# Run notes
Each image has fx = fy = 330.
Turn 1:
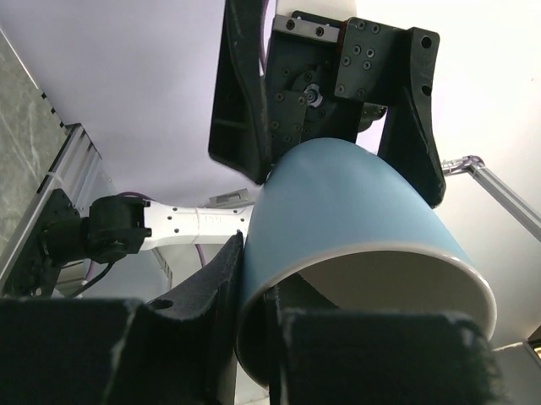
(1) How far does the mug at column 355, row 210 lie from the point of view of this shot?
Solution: 95 mm.
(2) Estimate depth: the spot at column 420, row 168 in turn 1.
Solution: 183 mm.
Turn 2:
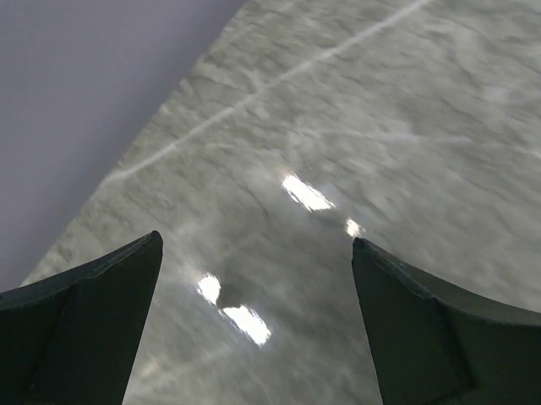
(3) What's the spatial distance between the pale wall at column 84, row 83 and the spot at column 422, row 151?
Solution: 194 mm.
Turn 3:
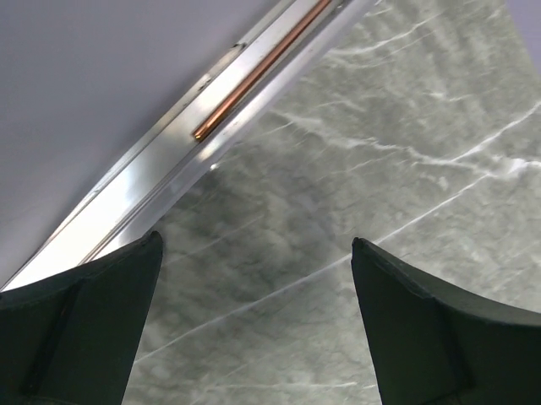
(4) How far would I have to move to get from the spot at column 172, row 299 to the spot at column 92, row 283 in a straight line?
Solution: 72 mm.
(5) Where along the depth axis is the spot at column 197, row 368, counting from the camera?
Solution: 171 mm.
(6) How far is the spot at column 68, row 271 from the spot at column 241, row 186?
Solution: 81 mm.
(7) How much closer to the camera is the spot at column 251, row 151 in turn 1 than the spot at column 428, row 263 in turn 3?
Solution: 36 mm.
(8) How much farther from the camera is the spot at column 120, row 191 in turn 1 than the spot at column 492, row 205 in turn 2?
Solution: 615 mm.
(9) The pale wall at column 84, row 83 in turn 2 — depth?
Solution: 181 mm.
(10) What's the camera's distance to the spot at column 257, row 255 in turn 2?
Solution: 199 mm.
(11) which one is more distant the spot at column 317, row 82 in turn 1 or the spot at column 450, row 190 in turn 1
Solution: The spot at column 450, row 190 in turn 1.
